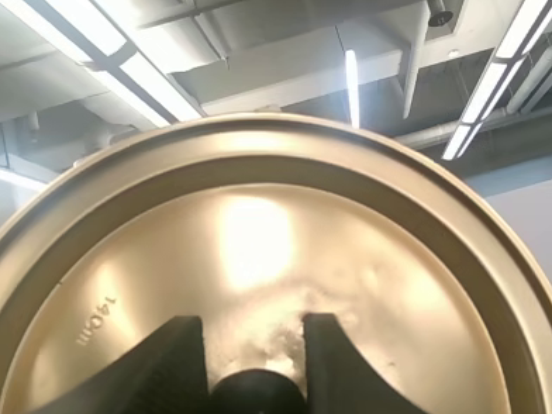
Is it pixel x=13, y=175 or pixel x=328, y=72 that's closer to the camera? Format: JSON
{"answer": "pixel x=13, y=175"}
Tell me the distance between the camera and pixel x=524, y=218. In m, please. Format: JSON
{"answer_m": 0.49}
Estimate how far from the lens pixel x=480, y=164 is. In m, please. Format: JSON
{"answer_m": 5.39}
camera to pixel x=466, y=118 distance pls
In m, please. Format: JSON
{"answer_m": 4.26}
Is pixel x=504, y=9 at a shallower depth than pixel x=33, y=41? Format: JSON
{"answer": false}
